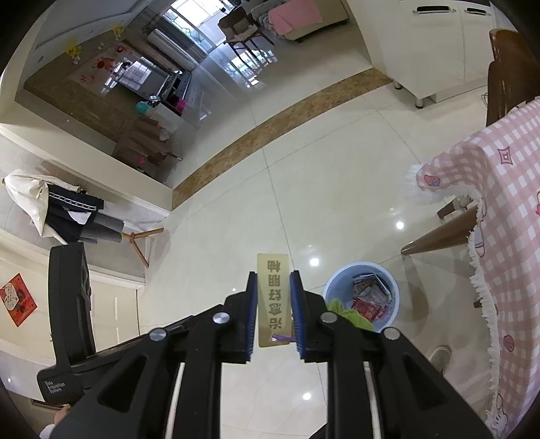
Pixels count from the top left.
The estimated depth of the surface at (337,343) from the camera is 0.2 ft.
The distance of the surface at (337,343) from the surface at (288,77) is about 6.8 ft.
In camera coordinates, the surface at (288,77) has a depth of 5.2 ft.
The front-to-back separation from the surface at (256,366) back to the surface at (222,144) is 2.6 ft.
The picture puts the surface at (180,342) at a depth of 0.2 ft.
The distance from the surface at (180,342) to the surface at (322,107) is 4.9 ft.
